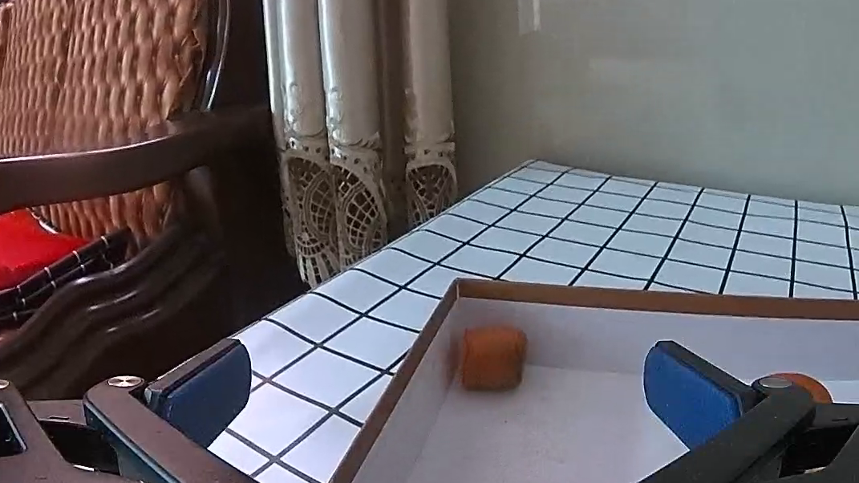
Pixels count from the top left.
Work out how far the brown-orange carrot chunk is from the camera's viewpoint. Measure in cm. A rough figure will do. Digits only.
27
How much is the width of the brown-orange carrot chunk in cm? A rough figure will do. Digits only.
3
